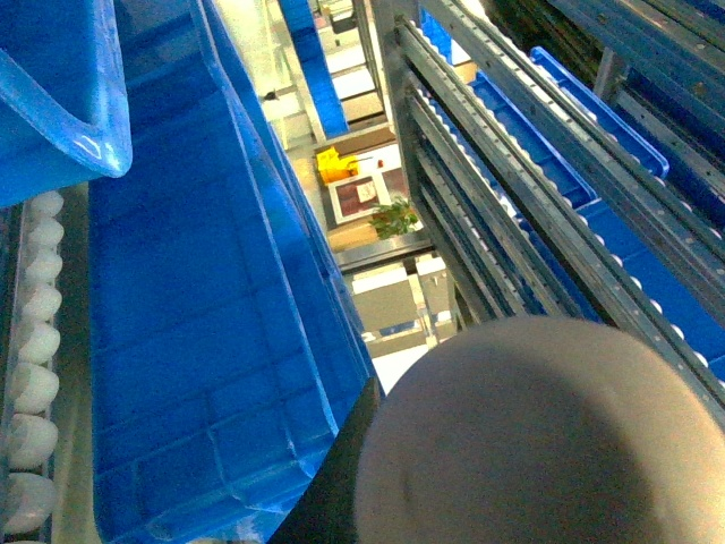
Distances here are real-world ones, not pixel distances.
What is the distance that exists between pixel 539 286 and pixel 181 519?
689 mm

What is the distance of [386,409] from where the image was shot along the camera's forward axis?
0.086 m

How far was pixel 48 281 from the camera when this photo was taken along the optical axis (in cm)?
42.0

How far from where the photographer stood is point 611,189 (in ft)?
1.660

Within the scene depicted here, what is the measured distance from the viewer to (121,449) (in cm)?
30.6

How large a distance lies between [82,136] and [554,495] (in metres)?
0.144

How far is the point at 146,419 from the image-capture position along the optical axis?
0.315 meters

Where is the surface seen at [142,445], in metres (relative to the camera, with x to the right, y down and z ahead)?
(-0.155, 0.111, 0.306)

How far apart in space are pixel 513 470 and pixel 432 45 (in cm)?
108.7

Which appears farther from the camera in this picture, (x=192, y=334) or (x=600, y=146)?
(x=600, y=146)

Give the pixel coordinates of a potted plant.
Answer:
(393, 215)

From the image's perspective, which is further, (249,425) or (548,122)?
(548,122)

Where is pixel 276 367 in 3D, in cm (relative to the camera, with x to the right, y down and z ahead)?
(-6.7, 6.0, 32.1)

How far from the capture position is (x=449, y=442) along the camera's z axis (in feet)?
0.247

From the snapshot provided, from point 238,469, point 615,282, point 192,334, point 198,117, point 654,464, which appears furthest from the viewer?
point 615,282

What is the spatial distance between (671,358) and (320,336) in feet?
1.512

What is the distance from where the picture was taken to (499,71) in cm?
60.9

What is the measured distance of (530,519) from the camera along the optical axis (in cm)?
6.5
